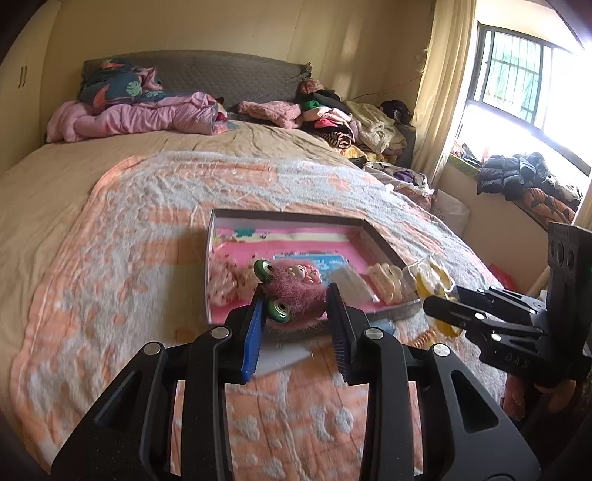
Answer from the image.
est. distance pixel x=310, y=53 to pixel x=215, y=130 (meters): 1.569
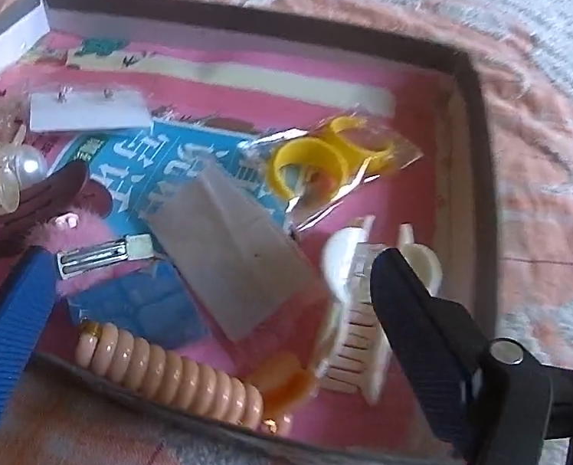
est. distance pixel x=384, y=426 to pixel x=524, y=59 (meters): 0.288
